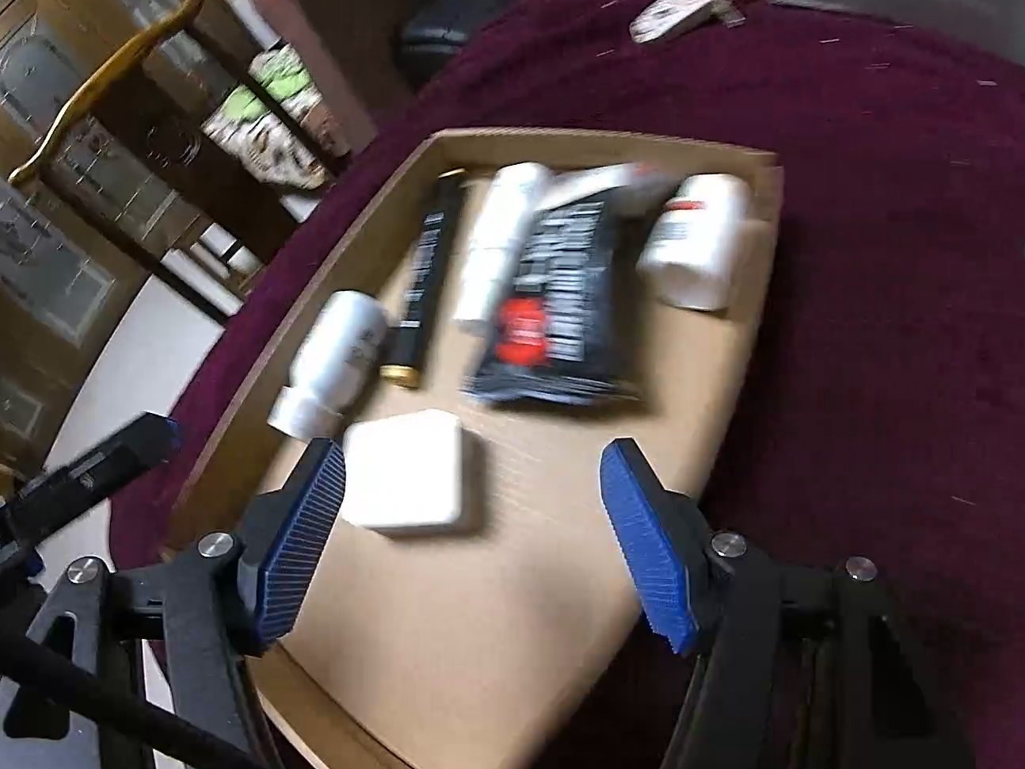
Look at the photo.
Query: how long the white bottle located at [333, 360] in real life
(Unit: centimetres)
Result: 8.0 centimetres.
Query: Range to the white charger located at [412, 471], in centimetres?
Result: 17.9 centimetres.
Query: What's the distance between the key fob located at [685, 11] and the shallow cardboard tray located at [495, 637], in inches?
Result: 16.4 inches.
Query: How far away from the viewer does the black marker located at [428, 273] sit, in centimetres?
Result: 25.1 centimetres.
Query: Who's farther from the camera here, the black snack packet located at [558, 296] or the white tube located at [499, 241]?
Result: The white tube.
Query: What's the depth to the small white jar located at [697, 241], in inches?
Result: 6.8 inches.
